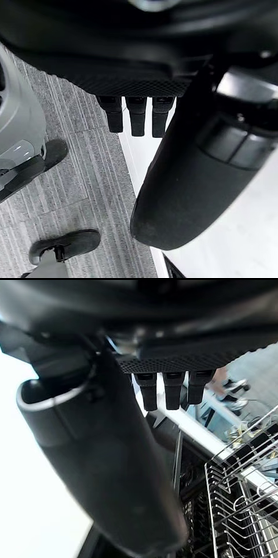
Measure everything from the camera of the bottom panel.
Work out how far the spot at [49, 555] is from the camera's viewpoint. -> Close to 20.2 centimeters.
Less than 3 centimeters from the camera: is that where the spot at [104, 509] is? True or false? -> false
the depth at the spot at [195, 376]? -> That's 12.8 centimeters.
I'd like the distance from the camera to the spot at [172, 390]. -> Estimated at 14.5 centimeters.
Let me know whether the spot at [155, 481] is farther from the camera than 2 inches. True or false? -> true
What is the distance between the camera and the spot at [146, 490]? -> I'd say 6.6 centimeters.
